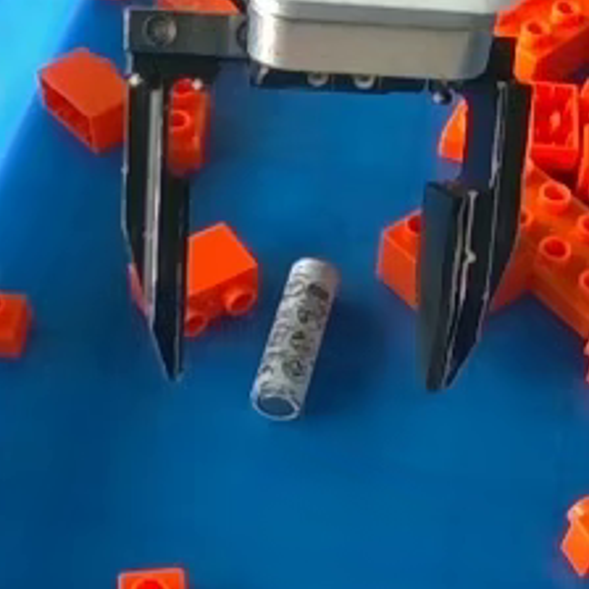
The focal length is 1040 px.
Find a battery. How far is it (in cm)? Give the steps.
Pixel: (290, 337)
Edge pixels: (271, 419), (319, 257)
Size in pixels = sqrt((319 - 271)^2 + (419 - 257)^2) = 169 px
Real size: about 4.4 cm
Depth = focal length * real size / size in pixels = 1040 * 4.4 / 169 = 27.1 cm
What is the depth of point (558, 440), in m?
0.252
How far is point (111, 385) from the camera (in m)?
0.264
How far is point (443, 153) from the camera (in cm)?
30.2
